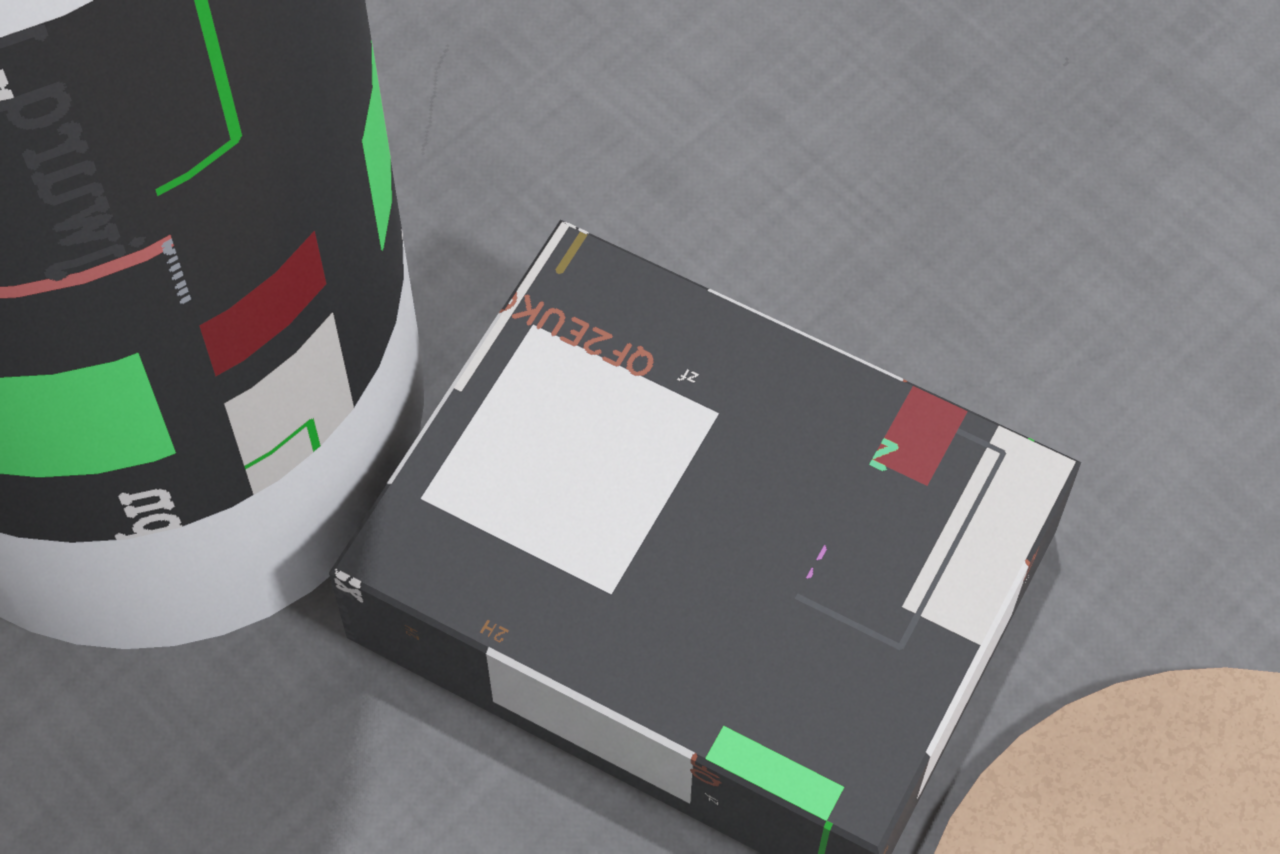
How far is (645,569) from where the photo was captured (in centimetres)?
35.6

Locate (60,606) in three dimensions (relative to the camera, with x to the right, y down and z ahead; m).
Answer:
(-0.087, 0.027, 0.366)

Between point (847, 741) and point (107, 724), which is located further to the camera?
point (107, 724)

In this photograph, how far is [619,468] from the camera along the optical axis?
36.4cm

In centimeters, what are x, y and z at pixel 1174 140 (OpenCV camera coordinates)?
(9.3, -5.0, 42.2)

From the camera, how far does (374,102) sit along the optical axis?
32.2cm

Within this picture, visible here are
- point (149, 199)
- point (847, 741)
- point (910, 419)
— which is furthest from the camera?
point (910, 419)

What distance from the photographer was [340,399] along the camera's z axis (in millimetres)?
347

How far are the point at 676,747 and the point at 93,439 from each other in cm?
9.2

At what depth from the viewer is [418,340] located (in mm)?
393

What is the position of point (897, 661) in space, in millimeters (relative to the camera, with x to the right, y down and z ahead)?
(37, 34, 350)

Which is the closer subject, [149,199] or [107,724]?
[149,199]

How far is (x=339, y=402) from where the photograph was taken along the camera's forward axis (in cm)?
34.7

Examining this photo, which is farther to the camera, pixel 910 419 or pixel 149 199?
pixel 910 419

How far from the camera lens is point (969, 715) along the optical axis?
37.4 centimetres

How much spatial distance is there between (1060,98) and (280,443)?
0.532 ft

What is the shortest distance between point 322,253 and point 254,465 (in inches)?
1.54

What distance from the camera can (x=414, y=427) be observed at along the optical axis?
390 mm

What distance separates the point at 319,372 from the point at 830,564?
8.0 centimetres

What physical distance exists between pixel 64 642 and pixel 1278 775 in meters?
0.187

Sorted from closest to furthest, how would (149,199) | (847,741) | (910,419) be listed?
(149,199)
(847,741)
(910,419)

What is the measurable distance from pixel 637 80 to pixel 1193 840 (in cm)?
16.2

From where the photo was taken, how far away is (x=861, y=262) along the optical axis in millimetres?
411
